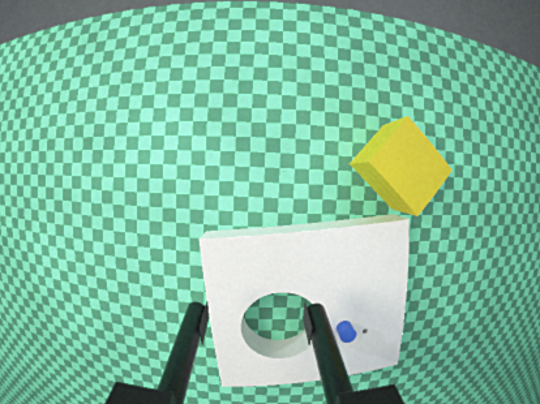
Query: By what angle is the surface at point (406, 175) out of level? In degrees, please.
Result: 0°
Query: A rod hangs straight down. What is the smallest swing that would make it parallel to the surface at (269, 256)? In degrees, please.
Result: 90°
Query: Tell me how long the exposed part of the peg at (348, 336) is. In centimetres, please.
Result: 1.2 cm
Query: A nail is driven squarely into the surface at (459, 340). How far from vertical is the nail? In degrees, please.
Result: 0°
